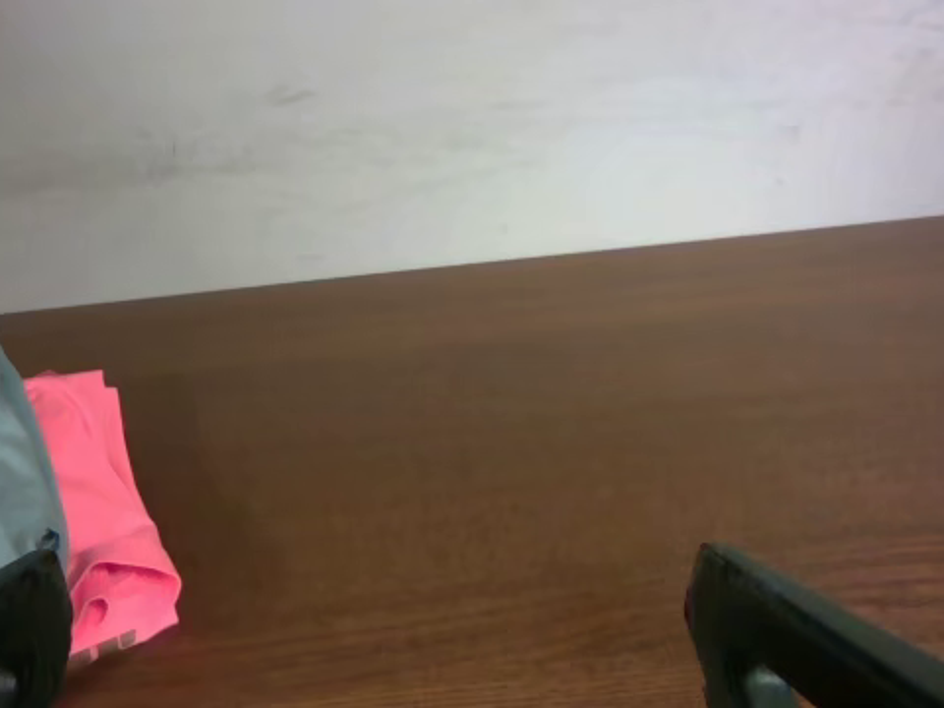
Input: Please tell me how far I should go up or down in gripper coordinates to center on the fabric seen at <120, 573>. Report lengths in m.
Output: Down by 0.132 m
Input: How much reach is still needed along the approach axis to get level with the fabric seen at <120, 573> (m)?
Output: Around 0.133 m
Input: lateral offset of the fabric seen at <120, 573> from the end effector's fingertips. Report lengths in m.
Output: Left by 0.112 m
